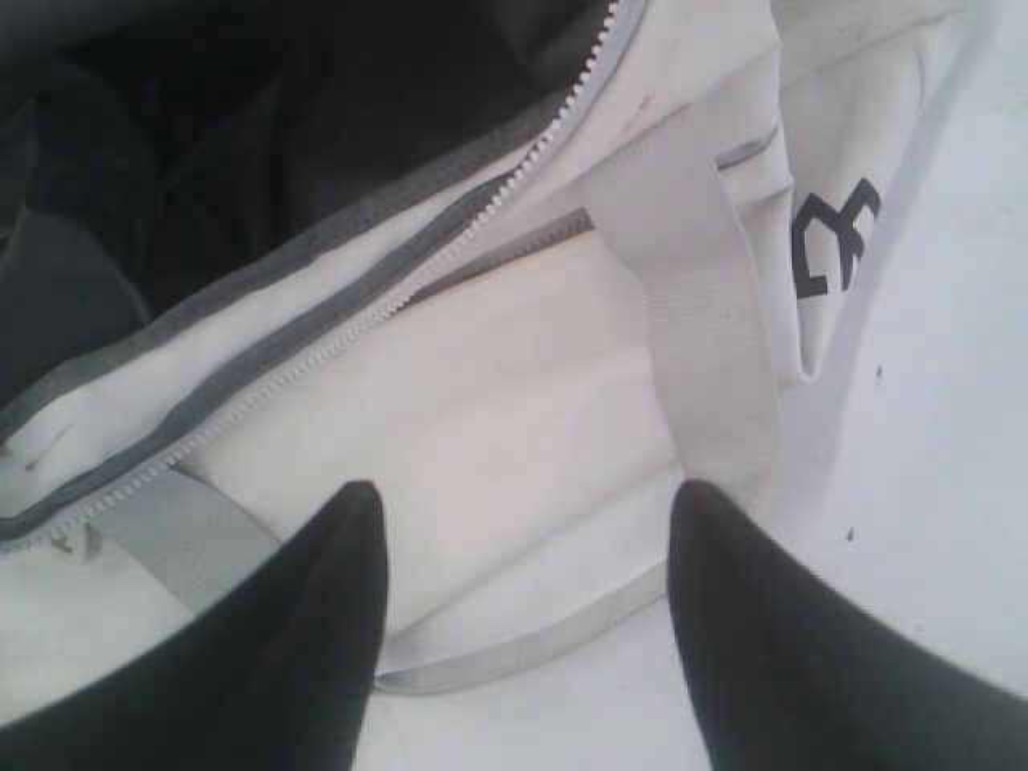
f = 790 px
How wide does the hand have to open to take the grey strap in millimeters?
39 mm

